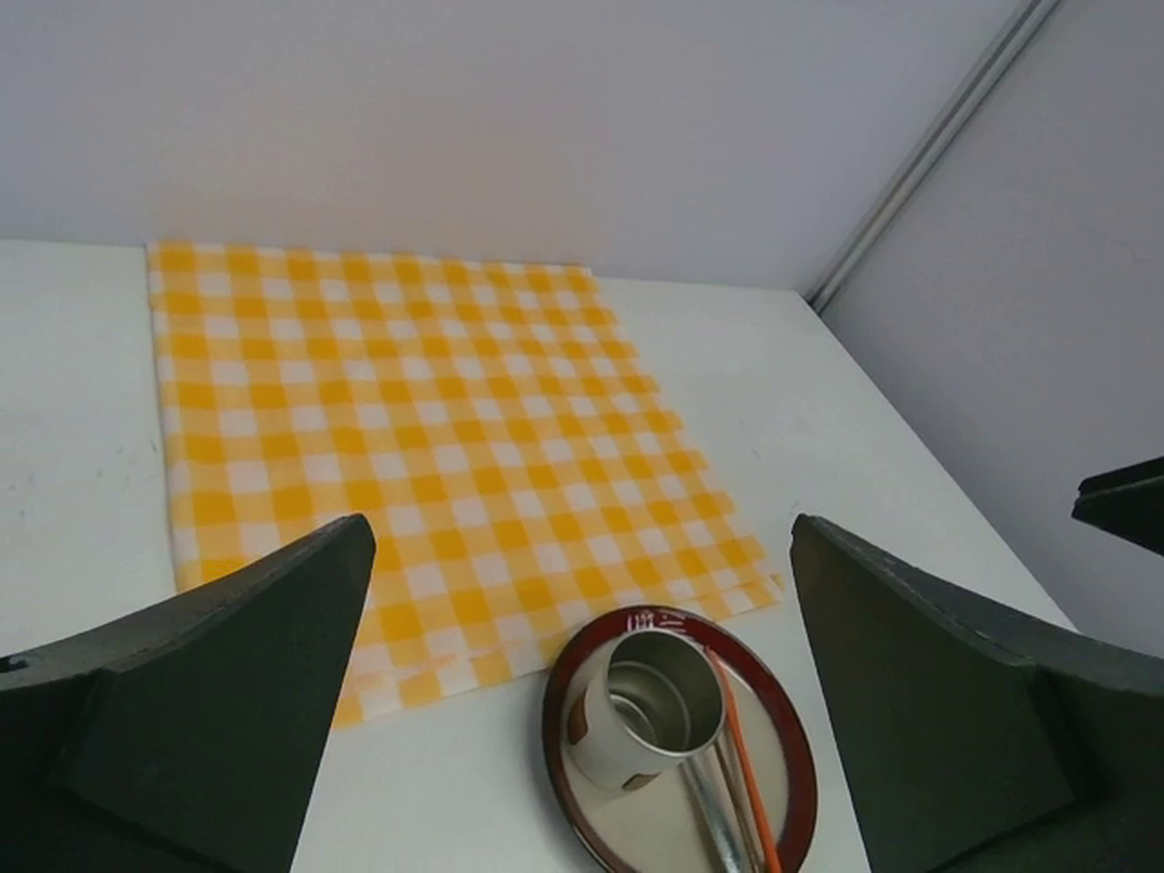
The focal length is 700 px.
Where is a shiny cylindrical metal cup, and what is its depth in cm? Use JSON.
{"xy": [648, 710], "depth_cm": 45.1}
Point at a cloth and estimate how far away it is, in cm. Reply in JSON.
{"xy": [466, 404], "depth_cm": 61.6}
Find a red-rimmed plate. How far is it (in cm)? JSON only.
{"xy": [641, 832], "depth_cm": 42.9}
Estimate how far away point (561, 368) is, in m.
0.70
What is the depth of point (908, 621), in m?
0.09
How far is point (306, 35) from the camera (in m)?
0.52
